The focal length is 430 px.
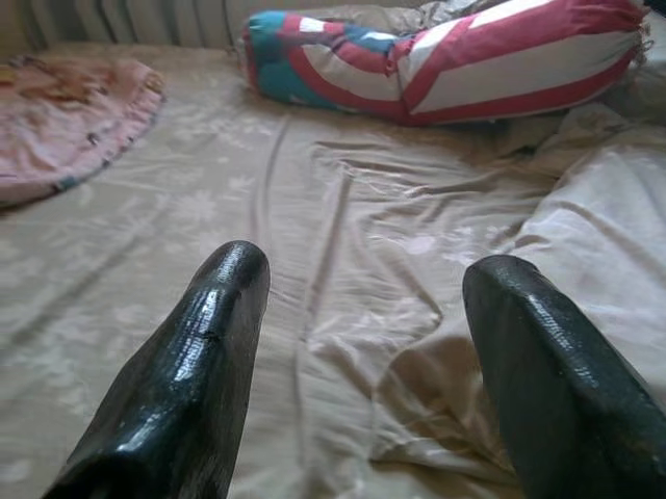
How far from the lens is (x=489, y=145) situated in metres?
0.878

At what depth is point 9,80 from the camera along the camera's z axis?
1090mm

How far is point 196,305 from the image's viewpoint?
2.75 inches

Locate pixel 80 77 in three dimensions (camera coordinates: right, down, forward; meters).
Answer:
(-0.676, -0.462, 1.109)

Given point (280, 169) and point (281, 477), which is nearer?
point (281, 477)

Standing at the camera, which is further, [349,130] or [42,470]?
[349,130]

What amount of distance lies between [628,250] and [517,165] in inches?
15.10

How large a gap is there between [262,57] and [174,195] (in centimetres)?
47.0

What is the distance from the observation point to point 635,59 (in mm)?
751

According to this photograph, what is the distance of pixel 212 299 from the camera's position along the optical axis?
71 mm

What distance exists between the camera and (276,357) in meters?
0.476

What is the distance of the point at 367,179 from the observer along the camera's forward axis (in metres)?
0.789

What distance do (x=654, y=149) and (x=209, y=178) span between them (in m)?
0.830

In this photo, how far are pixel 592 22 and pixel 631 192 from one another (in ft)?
1.005

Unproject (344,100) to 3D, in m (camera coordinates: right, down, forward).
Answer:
(0.028, -0.348, 0.967)

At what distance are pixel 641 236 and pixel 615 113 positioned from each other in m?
0.411

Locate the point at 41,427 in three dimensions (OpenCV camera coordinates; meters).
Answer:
(-0.293, 0.180, 0.417)

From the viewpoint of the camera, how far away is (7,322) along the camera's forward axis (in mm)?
518

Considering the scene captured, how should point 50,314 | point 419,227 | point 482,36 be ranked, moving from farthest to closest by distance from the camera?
1. point 482,36
2. point 419,227
3. point 50,314

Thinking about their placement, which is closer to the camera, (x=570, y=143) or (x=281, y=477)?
(x=281, y=477)

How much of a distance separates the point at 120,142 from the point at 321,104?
458 mm

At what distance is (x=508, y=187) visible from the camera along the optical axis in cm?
77.0

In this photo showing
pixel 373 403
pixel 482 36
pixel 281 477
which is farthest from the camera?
pixel 482 36
